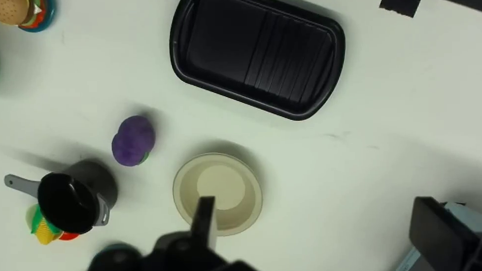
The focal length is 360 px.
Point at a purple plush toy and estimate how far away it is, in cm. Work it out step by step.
Pixel: (133, 139)
Edge pixels: (121, 165), (146, 117)
Size in the image = √((146 − 121)² + (165 − 117)²) = 54 px
Physical size ≈ 8.8 cm
Distance = focal length × physical size / size in the image = 360 × 8.8 / 54 = 58.7 cm
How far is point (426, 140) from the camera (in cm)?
56.7
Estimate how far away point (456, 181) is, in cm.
58.6
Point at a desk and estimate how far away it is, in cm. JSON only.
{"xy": [357, 183], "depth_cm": 61.2}
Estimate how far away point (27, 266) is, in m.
0.812
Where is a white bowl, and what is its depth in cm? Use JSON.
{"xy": [225, 183], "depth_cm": 64.4}
